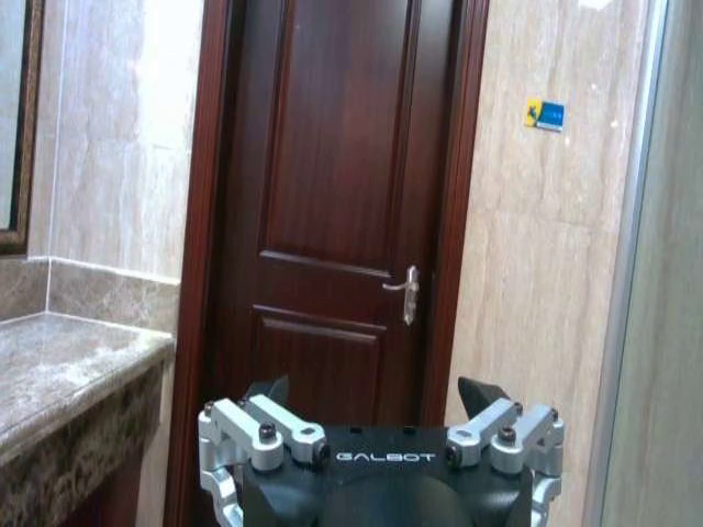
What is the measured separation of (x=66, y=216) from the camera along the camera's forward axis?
3.315 feet

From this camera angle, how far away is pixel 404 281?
1174 mm

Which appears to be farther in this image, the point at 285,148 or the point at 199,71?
the point at 285,148

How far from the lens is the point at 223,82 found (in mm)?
1030

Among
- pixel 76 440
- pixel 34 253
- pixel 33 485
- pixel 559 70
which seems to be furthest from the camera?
pixel 559 70

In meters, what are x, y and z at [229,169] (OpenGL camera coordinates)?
(-0.410, 0.228, -1.122)

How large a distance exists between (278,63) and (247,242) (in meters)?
0.443

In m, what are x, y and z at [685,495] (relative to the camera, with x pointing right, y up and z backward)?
(1.019, -0.539, -1.116)

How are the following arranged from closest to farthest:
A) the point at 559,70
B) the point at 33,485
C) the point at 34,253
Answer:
the point at 33,485 → the point at 34,253 → the point at 559,70

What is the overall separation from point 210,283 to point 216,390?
0.275m

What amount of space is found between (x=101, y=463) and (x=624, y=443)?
4.707ft

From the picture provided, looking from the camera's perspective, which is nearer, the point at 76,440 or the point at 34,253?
the point at 76,440

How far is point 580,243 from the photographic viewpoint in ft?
3.663

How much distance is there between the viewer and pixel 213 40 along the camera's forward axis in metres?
1.014

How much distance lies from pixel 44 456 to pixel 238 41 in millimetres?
923

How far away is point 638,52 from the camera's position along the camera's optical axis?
1123 mm

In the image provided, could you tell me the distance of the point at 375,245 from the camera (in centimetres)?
117.0

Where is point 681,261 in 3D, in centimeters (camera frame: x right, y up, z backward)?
(102.0, 0.9, -112.8)

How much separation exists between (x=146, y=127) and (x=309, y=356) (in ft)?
2.309

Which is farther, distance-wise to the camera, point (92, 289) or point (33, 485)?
point (92, 289)

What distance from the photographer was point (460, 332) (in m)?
1.092

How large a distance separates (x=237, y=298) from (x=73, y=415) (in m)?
0.553

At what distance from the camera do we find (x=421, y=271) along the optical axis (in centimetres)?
117.6
